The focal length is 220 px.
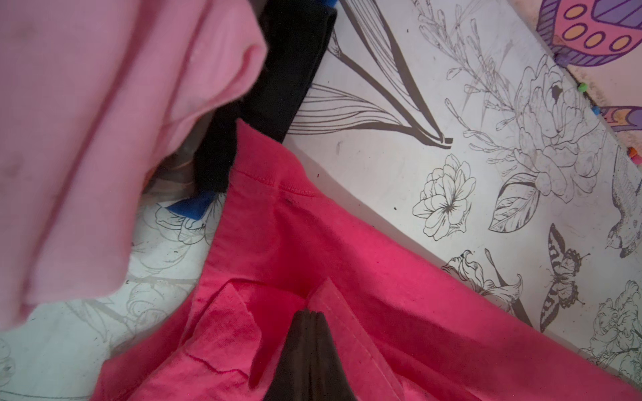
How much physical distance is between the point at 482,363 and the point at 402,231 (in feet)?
0.437

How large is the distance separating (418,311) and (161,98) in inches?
7.74

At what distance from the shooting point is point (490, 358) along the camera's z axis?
0.632ft

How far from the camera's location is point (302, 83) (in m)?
0.121

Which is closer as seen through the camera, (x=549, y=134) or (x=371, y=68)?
(x=371, y=68)

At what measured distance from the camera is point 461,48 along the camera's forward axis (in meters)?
0.179

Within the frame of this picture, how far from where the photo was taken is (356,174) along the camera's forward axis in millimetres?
159

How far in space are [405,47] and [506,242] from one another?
0.179 m

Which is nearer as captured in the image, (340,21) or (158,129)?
(158,129)

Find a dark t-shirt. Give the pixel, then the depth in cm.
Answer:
(288, 69), 11.8 cm

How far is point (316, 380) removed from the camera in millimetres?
61

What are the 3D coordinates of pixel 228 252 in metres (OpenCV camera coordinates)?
(-0.044, 0.028, 0.120)

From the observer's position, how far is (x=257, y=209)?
4.63 inches

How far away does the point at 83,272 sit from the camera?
0.223 ft

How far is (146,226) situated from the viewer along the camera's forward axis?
0.413ft

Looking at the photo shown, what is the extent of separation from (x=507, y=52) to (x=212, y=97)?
25.1cm

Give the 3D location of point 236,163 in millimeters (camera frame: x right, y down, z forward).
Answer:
(-36, -15, 110)

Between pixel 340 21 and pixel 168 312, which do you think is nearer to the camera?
pixel 168 312
